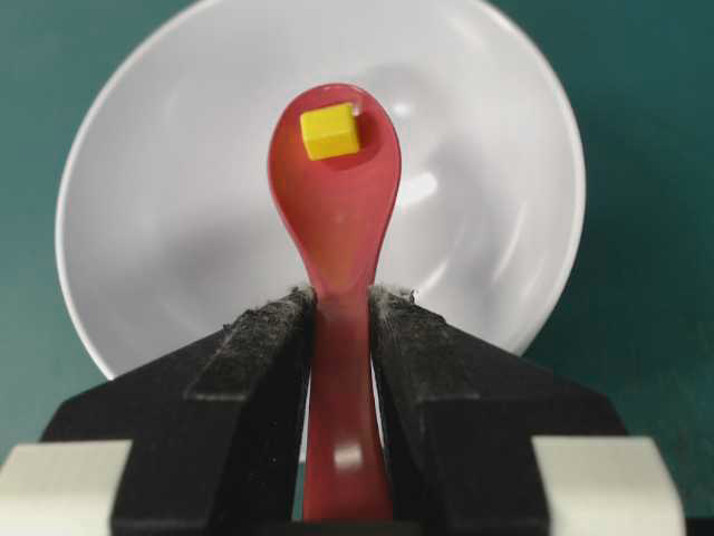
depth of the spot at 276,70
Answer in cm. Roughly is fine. Depth: 26 cm.
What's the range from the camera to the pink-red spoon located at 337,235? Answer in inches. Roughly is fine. That's 7 in.
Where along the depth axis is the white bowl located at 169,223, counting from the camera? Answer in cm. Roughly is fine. About 25 cm from the camera.
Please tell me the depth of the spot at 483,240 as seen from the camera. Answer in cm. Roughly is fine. Somewhere near 24 cm.
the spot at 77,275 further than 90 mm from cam Yep
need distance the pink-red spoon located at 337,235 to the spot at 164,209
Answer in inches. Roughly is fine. About 4 in apart.
